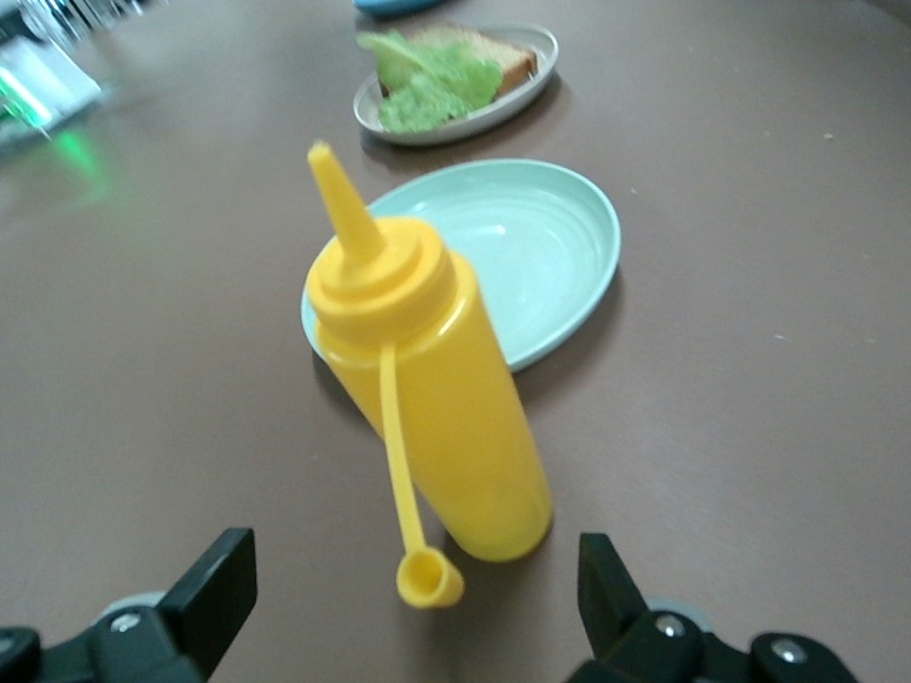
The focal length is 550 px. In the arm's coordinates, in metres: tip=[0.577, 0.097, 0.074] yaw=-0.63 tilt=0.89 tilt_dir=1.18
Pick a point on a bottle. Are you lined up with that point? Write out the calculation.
Bottle: pixel (429, 386)
Going straight down, the gripper lands at: (488, 618)
Gap right in the image ≈ 0.017 m (as if seen from straight overhead; perspective puts the point's pixel left of the landing spot)
Gap up in the image ≈ 0.022 m
Image right, in the arm's axes = (cos(yaw), sin(yaw)) = (cos(-0.63), sin(-0.63)) = (0.808, -0.589)
Image up, in the arm's axes = (-sin(yaw), cos(yaw)) = (0.589, 0.808)
Move = gap right × image right + gap up × image up = 0.017 × (0.808, -0.589) + 0.022 × (0.589, 0.808) = (0.027, 0.008) m
Target = tip + move = (0.577, 0.097) + (0.027, 0.008) = (0.604, 0.105) m
Length of the move = √(0.027² + 0.008²) = 0.028 m
Lined up (within 0.02 m)? 0.028 ≥ 0.02, so no
